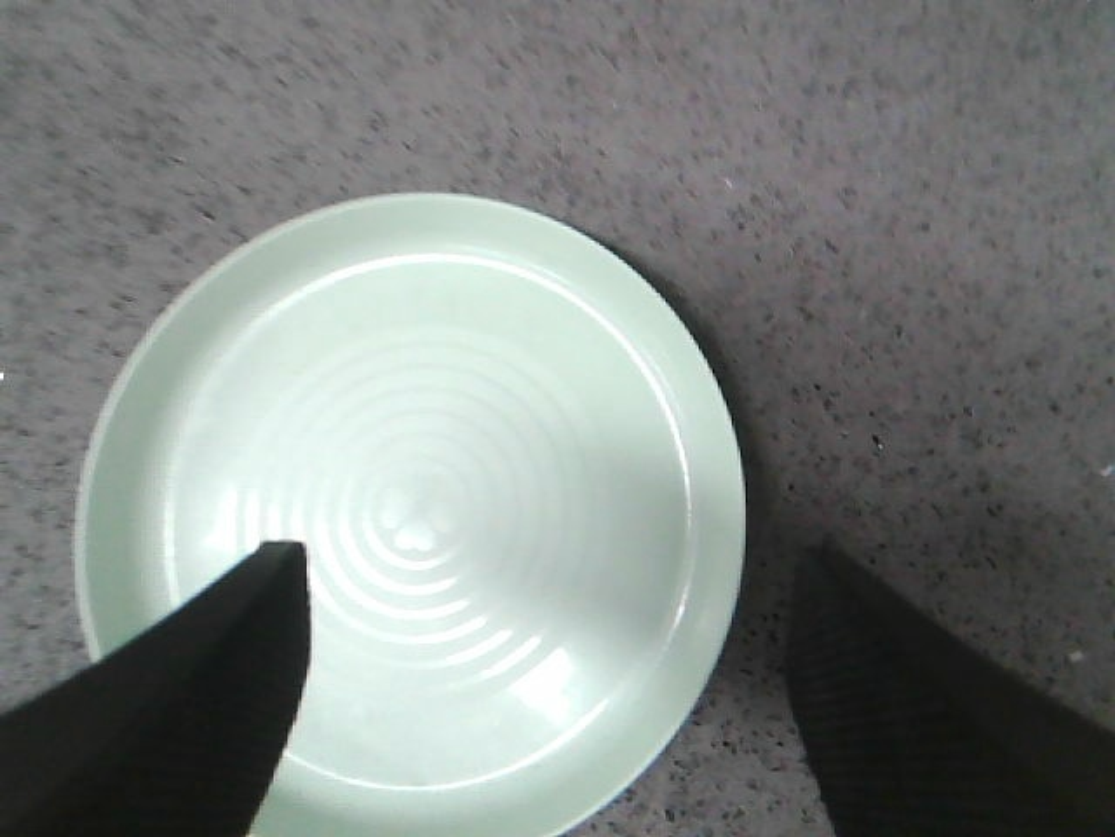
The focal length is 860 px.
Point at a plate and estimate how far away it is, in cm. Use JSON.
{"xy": [431, 387], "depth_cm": 26.0}
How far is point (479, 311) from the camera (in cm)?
26.2
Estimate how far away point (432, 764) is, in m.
0.24
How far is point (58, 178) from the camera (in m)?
0.28
